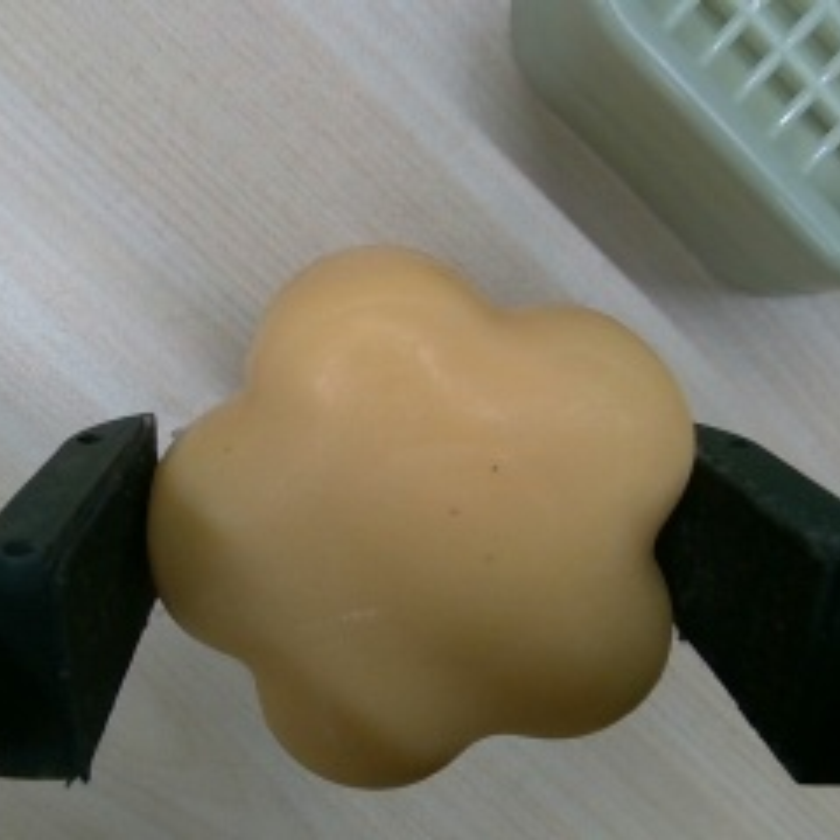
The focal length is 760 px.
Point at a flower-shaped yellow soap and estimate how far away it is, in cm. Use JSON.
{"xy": [411, 502], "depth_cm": 7.0}
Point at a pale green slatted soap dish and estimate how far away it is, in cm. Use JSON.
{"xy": [838, 134], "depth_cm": 13.7}
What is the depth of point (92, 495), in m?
0.07
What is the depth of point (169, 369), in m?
0.16
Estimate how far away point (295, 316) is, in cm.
7.2
